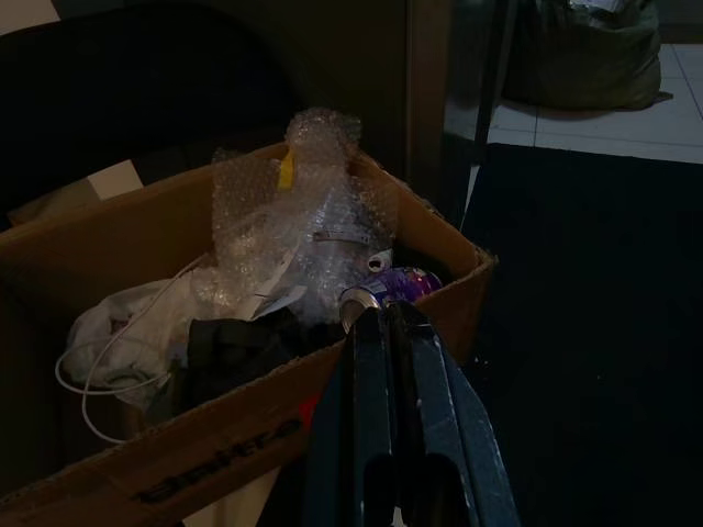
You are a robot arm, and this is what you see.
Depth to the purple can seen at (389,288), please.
Roughly 43.8 cm from the viewpoint.
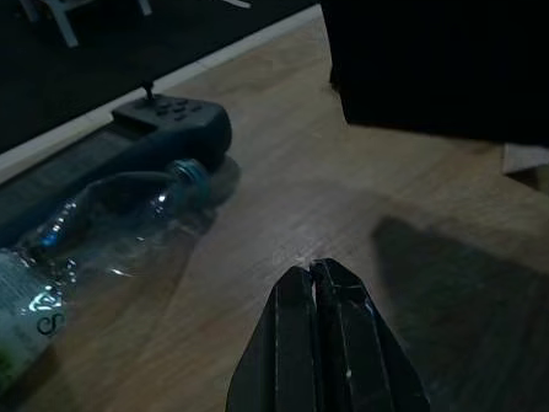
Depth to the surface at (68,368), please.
Roughly 22.3 cm from the viewpoint.
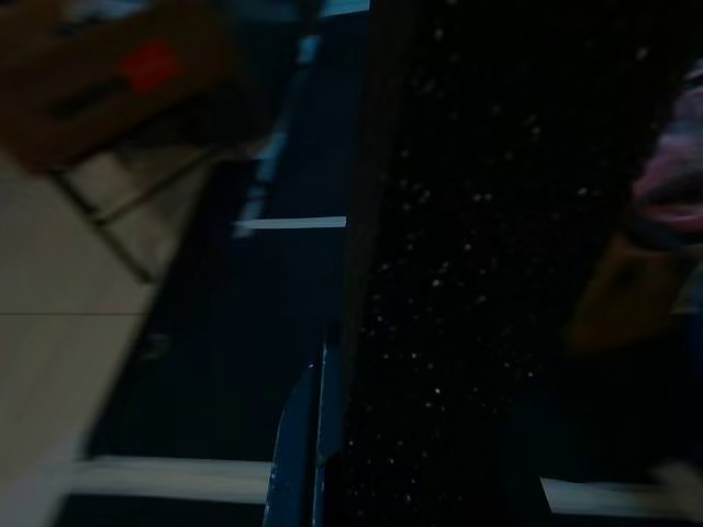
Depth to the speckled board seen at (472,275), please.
Roughly 4.8 cm from the viewpoint.
